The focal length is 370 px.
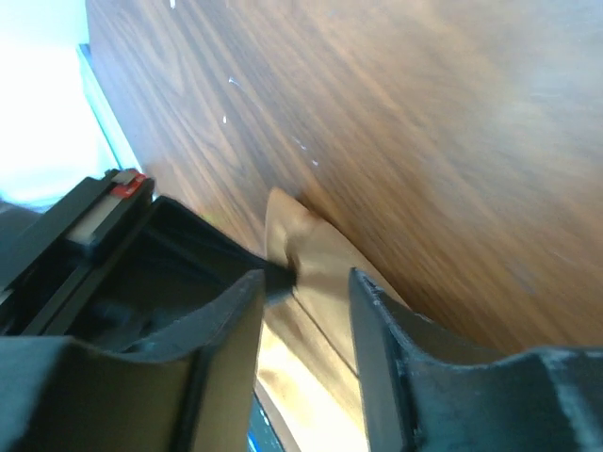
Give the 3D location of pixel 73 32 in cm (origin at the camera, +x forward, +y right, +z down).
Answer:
(45.6, -29.3, -24.9)

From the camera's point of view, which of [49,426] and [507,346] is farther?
[507,346]

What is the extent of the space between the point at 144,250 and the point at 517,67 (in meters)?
0.154

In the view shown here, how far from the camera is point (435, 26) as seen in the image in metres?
0.105

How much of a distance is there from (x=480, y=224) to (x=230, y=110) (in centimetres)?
15.7

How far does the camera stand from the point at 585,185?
0.287 ft

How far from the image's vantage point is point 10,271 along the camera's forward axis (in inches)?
4.45

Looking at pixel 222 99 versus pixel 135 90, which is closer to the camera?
pixel 222 99

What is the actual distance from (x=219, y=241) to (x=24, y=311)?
0.083 meters

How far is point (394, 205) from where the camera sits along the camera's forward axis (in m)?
0.137

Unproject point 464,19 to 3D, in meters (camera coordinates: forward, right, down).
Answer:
(0.098, 0.042, -0.057)

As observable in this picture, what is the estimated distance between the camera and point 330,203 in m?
0.167

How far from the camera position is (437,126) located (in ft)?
0.373

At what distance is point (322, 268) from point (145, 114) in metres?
0.267

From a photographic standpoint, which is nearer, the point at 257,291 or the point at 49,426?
the point at 49,426

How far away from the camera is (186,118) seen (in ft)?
0.884

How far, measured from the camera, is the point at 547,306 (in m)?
0.103
